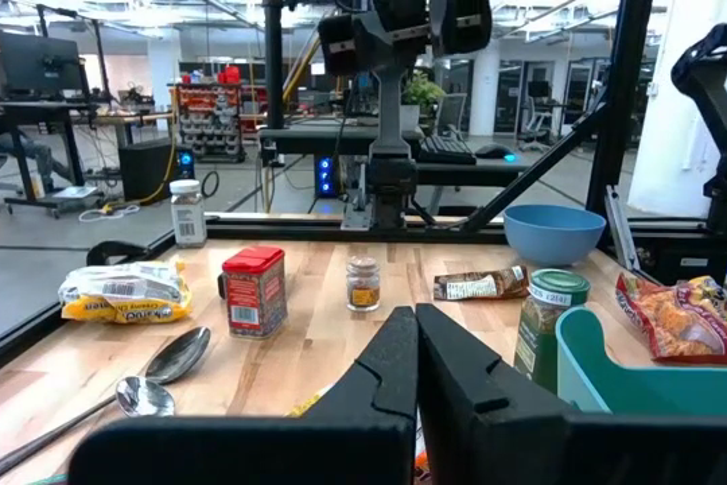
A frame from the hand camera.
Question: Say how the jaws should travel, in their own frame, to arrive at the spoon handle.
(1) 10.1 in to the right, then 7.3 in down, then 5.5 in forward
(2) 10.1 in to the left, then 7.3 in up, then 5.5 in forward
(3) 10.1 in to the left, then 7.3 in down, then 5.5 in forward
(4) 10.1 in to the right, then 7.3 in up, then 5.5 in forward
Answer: 3

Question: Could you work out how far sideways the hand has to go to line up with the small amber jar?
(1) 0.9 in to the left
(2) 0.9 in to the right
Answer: 1

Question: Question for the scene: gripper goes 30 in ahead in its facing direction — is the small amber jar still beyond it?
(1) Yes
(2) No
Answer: 2

